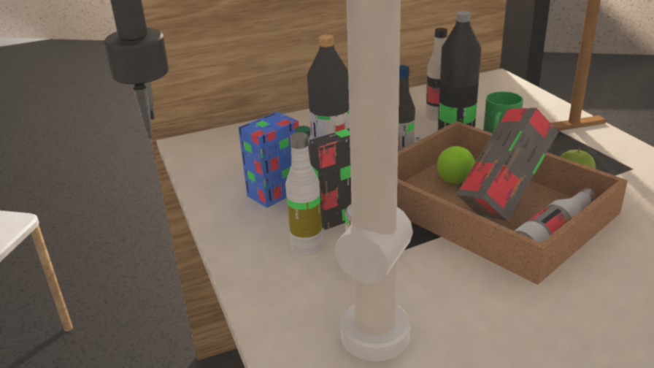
Euclidean the point at 266,141–the bottle at 459,74: 0.47 m.
camera depth of the bottle at 459,74: 1.42 m.
the point at 266,141 camera distance: 1.26 m.
the point at 257,39 z distance from camera: 1.63 m.
nearer of the box at 333,175 and the point at 421,74: The box at 333,175.
